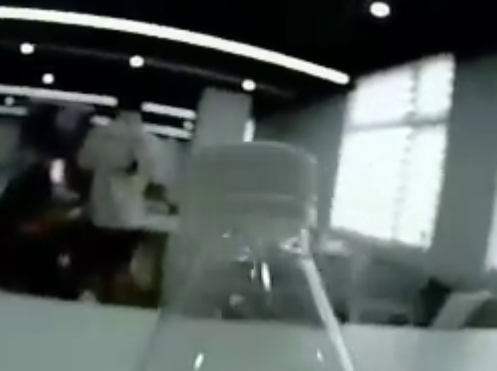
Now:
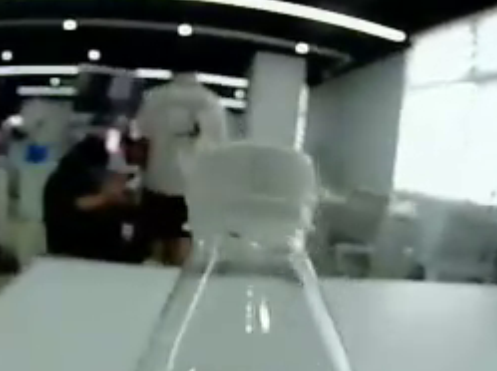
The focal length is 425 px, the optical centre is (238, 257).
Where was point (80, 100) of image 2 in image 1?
[31, 124]
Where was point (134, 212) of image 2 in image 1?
[73, 242]
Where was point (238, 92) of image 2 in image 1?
[186, 123]
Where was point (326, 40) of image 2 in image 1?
[272, 79]
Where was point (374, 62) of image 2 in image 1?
[316, 103]
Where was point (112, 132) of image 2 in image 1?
[57, 162]
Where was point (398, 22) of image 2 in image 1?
[342, 66]
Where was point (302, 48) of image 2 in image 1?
[249, 85]
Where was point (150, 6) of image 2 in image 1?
[105, 37]
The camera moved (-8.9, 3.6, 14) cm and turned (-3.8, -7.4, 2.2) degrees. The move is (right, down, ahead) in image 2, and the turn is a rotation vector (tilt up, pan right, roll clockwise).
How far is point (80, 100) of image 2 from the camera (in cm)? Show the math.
Match in image 1: (31, 124)
Lens distortion: too large to triangulate
Estimated depth ≈ 276.7 cm
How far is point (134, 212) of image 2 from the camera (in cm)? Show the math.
Match in image 1: (73, 242)
Lens distortion: too large to triangulate
Estimated depth ≈ 235.7 cm
